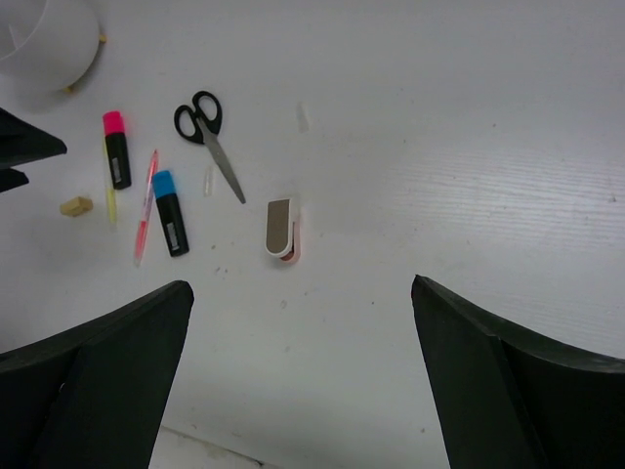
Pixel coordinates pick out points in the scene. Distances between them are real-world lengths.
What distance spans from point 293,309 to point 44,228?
0.38 meters

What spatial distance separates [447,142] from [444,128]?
0.01 m

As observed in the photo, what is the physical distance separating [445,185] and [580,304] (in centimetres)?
15.9

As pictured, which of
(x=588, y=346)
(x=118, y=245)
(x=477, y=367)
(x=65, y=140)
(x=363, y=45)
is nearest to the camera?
(x=477, y=367)

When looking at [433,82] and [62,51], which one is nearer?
[433,82]

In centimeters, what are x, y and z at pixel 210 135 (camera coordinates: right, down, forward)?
(-12.6, -12.3, 46.6)

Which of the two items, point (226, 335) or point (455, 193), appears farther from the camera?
point (226, 335)

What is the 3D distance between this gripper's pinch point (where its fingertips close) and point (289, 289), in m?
0.27

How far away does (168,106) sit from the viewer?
1.630 feet

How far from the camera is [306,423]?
38.2 cm

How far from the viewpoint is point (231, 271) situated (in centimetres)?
43.3

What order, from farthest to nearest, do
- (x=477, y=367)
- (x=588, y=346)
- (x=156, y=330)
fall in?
1. (x=588, y=346)
2. (x=156, y=330)
3. (x=477, y=367)

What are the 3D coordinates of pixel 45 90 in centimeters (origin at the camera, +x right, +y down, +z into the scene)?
(-37.9, -20.6, 53.6)

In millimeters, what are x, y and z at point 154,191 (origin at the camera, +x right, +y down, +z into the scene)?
(-193, -56, 465)

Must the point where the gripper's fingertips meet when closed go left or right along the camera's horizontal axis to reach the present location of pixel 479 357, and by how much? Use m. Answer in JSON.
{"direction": "right", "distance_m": 0.043}

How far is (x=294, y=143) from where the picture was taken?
1.434ft

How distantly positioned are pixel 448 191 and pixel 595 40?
7.81 inches

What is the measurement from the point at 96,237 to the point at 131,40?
0.28 metres

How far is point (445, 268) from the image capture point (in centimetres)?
37.0

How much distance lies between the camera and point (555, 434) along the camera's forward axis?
0.205 ft

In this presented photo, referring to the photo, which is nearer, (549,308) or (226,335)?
(549,308)

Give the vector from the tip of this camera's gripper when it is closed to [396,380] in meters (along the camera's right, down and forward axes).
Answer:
(0.084, 0.117, 0.217)

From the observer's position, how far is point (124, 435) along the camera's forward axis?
0.319 feet

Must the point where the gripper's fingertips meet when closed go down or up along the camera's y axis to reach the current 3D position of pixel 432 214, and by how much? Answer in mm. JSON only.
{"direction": "up", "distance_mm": 42}

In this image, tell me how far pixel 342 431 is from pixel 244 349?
0.424 feet

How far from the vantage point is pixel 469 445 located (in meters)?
0.10

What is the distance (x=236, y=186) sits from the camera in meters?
0.45
